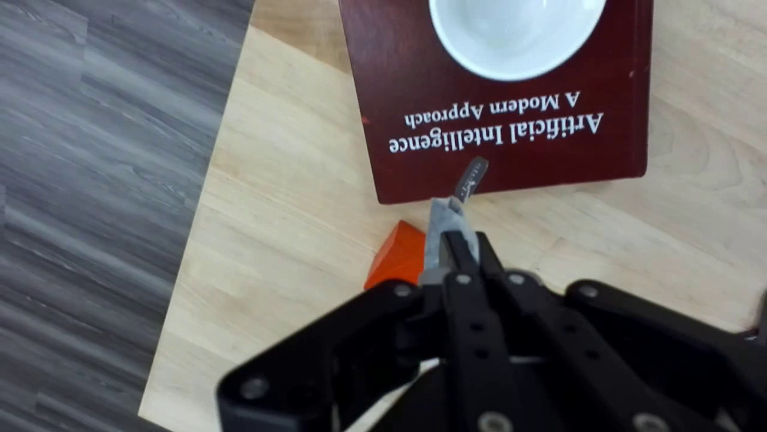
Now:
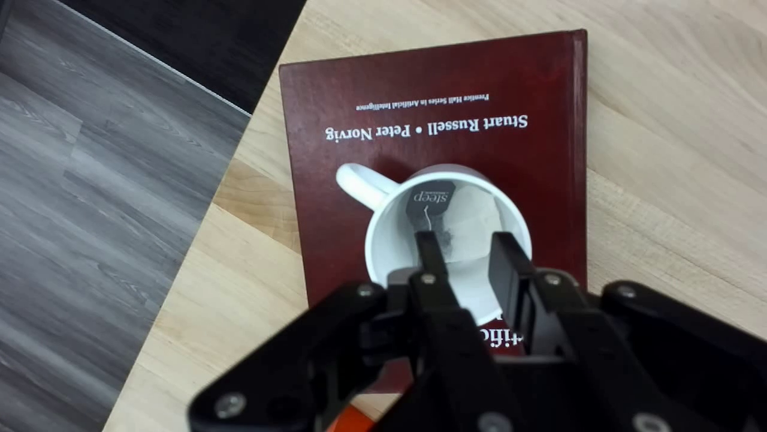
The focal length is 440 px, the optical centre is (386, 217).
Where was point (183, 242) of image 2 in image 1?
[210, 139]
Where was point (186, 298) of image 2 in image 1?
[236, 133]
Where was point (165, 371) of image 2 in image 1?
[227, 208]
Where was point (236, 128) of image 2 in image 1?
[245, 10]
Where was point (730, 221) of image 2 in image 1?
out of view
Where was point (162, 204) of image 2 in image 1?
[183, 101]
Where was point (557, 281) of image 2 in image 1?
on the gripper
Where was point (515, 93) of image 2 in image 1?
out of view
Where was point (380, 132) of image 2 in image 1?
out of view
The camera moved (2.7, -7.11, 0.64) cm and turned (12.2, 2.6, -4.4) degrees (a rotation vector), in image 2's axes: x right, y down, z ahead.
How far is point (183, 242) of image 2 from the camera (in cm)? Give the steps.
Same point in image 1: (210, 139)
Lens distortion: small
With the camera's turn undone = (210, 139) rotated by (-12.2, -2.6, 4.4) degrees = (193, 219)
Shift in y = 219 - 242 = -23 px
Pixels from centre = 219 - 217 = 2 px
Depth = (focal length * move down - pixels from centre * move ahead) / shift = (440 * (-7.11) - 2 * 0.64) / (-23) = (-3128.4 - 1.28) / (-23) = -3129.68 / (-23) = 136.1 cm
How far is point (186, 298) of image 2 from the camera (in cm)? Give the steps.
Same point in image 1: (236, 133)
Lens distortion: small
With the camera's turn undone = (236, 133) rotated by (-12.2, -2.6, 4.4) degrees = (220, 215)
Shift in y = 215 - 298 = -83 px
Pixels from centre = 215 - 217 = -2 px
Depth = (focal length * move down - pixels from centre * move ahead) / shift = (440 * (-7.11) - (-2) * 0.64) / (-83) = (-3128.4 - (-1.28)) / (-83) = -3127.12 / (-83) = 37.7 cm
